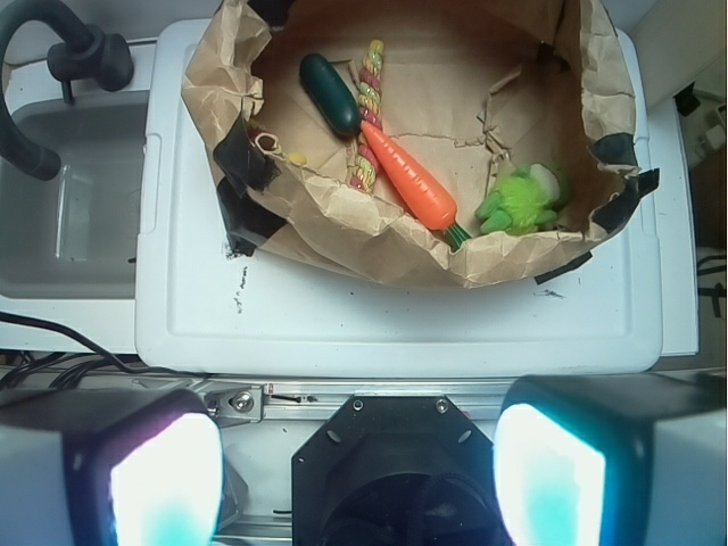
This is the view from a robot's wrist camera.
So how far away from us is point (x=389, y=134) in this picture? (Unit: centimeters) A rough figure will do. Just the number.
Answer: 31
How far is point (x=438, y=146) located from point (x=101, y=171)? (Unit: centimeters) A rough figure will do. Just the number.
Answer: 28
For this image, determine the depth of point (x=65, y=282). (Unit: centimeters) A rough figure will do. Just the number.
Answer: 30
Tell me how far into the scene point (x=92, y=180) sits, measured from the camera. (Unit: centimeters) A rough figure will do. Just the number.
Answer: 30
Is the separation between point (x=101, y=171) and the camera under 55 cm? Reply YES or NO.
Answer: YES.
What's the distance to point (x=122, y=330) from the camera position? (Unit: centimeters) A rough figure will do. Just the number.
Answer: 29
